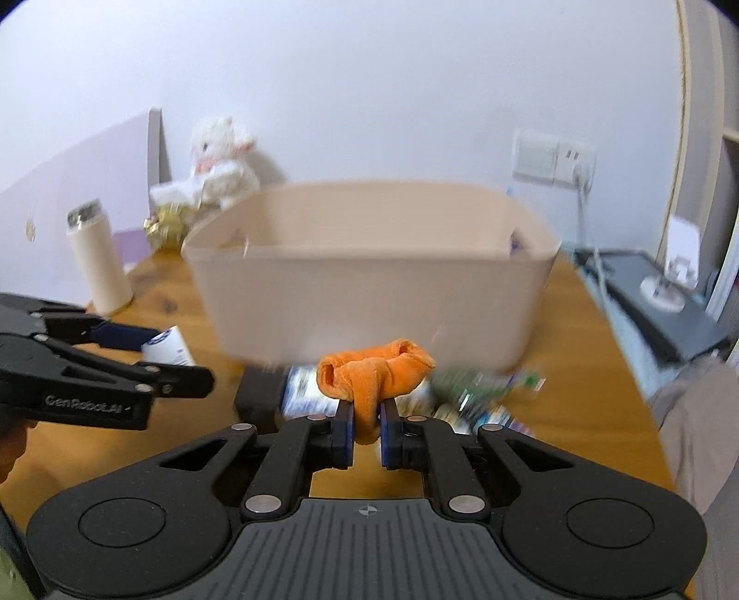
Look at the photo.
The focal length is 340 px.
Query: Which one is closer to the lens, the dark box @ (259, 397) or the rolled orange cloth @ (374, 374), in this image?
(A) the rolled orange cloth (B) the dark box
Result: (A)
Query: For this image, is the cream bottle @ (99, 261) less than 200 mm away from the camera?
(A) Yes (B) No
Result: (B)
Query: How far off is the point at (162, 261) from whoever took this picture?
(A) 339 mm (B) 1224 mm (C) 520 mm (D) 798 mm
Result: (C)
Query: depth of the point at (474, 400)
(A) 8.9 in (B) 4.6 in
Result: (A)
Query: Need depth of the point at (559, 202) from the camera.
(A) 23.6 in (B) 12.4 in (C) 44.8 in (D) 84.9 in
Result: (A)
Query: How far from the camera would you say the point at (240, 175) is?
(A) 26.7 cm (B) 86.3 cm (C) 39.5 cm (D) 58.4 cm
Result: (D)
